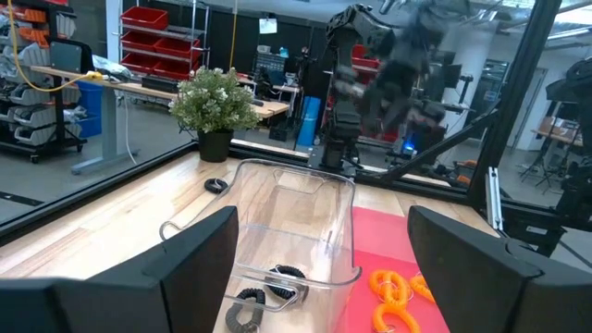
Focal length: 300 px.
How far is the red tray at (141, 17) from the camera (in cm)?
385.3
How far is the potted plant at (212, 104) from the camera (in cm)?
70.0
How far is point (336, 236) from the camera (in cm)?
46.5
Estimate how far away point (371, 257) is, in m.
0.465
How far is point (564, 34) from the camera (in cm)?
389.1
